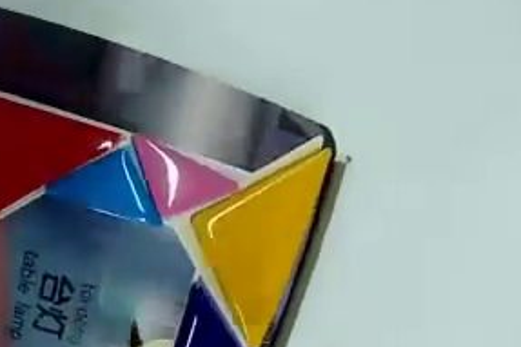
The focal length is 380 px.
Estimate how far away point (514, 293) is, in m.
0.235
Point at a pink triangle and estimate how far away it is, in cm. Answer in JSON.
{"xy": [180, 184], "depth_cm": 12.6}
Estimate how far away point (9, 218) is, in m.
0.110
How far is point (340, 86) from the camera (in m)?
0.158
